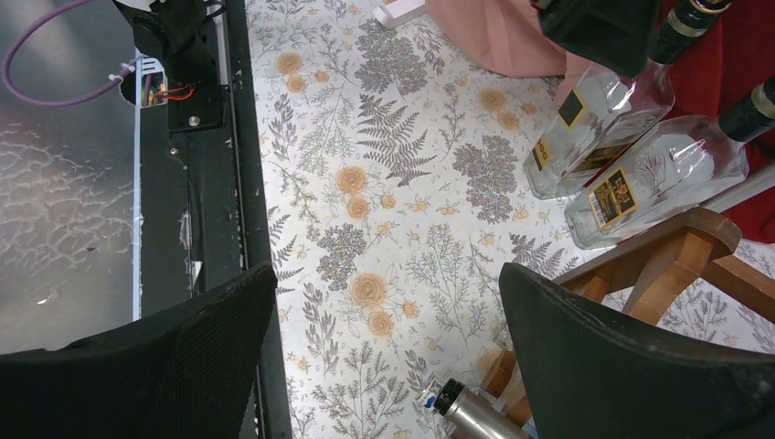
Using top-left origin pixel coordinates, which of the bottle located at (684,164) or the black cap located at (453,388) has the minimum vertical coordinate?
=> the bottle
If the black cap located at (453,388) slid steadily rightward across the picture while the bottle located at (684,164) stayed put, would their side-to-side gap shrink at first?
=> yes
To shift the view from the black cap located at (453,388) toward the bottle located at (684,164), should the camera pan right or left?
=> right
